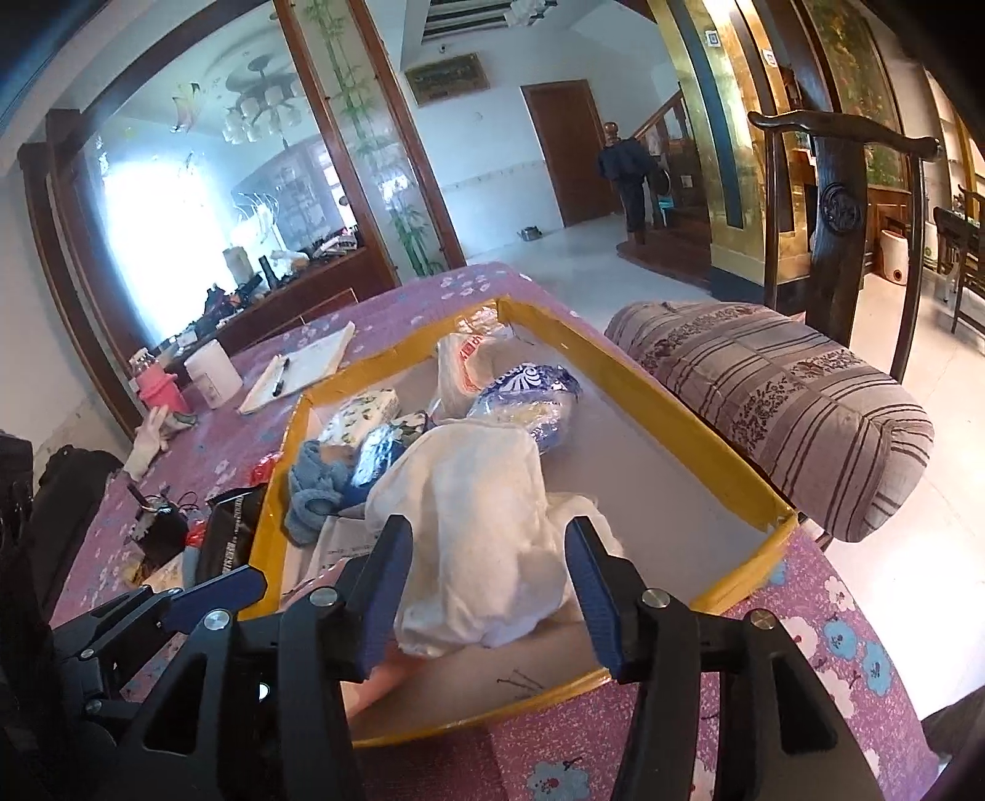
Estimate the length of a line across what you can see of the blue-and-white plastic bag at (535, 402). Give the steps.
Real size: about 4.9 cm
Endpoints: (493, 381), (571, 420)
Size in the image = sqrt((571 - 493)^2 + (420 - 381)^2) = 87 px
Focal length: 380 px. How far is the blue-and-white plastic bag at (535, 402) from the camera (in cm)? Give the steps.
Depth = focal length * real size / size in the image = 380 * 4.9 / 87 = 21.4 cm
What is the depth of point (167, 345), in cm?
125.4
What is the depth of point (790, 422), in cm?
38.3
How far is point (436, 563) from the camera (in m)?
0.125
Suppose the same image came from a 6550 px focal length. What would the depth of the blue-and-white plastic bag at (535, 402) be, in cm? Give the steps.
Depth = focal length * real size / size in the image = 6550 * 4.9 / 87 = 368.9 cm
